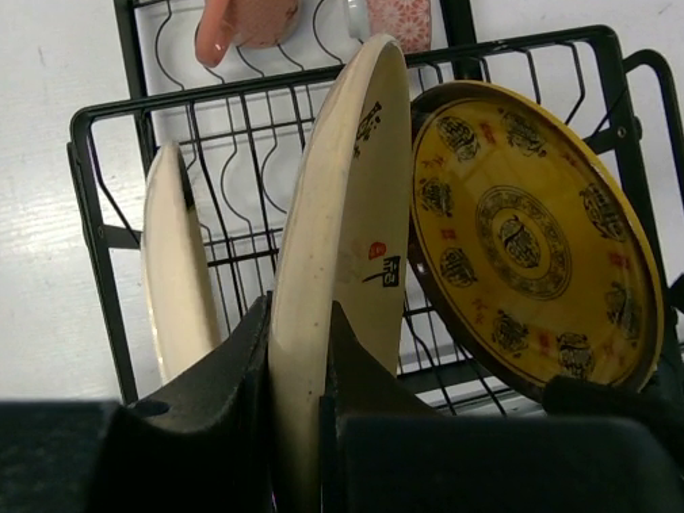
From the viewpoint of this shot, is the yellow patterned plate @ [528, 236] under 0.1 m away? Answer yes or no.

No.

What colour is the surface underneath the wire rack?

White or pale grey

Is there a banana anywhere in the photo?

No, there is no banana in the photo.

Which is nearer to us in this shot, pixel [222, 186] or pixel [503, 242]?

Pixel [503, 242].

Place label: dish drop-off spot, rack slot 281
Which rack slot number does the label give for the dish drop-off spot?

Slot 281

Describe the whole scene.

A black wire dish rack stands on a pale surface, holding cream-coloured dishes and a yellow plate with dark and red designs. Pinkish cups are partly visible at the top, and a dark gripper at the bottom is around the middle cream dish.

